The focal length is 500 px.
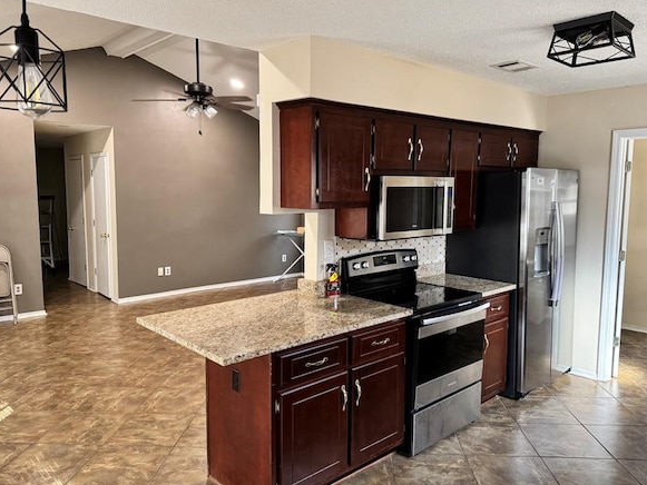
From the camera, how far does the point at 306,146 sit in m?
2.84

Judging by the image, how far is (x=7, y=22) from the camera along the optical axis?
4.10m

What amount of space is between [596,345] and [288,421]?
307 cm

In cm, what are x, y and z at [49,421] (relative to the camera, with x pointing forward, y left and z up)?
(334, 182, -119)

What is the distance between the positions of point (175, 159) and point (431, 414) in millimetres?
5213

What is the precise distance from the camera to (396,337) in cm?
281

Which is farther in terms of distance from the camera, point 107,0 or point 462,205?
point 462,205

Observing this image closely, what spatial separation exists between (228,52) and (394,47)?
3437 millimetres

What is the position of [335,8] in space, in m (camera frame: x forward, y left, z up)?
(2.30, -0.06, 1.08)

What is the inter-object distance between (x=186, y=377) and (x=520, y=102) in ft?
11.7

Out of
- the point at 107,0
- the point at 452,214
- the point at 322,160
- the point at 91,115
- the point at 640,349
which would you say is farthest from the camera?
the point at 91,115

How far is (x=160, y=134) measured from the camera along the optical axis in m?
6.74

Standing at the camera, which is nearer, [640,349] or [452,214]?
[452,214]

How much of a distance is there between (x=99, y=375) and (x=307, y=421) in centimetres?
251

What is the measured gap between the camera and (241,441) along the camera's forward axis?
244 cm

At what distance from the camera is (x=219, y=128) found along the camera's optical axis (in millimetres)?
7302

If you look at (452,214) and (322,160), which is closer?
(322,160)

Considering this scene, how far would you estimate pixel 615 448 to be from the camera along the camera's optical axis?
306cm

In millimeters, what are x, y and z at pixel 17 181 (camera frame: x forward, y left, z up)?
(5666, 3454, 684)

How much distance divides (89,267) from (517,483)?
6.54 meters

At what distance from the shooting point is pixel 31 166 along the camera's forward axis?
576 cm

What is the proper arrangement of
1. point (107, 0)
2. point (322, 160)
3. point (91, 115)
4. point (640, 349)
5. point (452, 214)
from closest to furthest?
point (107, 0) → point (322, 160) → point (452, 214) → point (640, 349) → point (91, 115)

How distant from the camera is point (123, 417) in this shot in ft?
11.2
